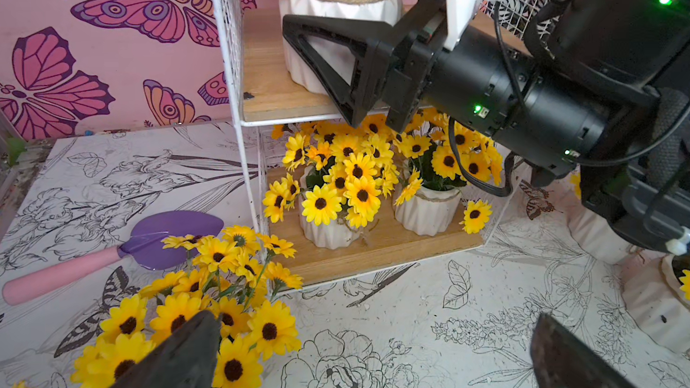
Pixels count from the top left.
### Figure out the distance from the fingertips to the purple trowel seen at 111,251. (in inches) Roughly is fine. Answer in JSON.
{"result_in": 17}

